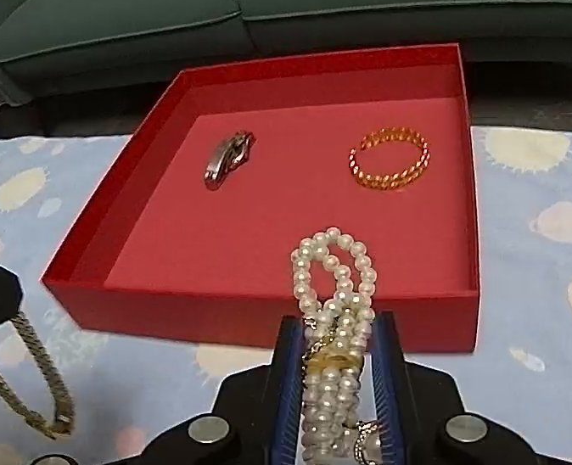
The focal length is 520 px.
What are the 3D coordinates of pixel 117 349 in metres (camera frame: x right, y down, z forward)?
(-0.103, 0.071, 0.301)

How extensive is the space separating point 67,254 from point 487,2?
71.6 cm

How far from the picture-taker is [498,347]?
0.241 m

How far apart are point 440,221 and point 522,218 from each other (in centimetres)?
5.1

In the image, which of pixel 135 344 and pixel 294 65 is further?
pixel 294 65

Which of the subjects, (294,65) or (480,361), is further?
(294,65)

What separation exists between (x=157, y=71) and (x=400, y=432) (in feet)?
3.572

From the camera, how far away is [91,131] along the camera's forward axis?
1.347 m

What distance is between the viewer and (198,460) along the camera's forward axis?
7.1 cm

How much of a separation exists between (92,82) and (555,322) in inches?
45.76

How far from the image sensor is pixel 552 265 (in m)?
0.264

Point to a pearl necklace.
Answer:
(332,348)

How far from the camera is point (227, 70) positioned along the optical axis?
0.426 meters

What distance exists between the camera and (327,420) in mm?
110

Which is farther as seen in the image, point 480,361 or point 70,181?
point 70,181

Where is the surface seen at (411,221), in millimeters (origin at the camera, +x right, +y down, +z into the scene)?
(77, -6, 315)

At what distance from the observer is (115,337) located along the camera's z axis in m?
0.307

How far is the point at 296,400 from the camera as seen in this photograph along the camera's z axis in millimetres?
99
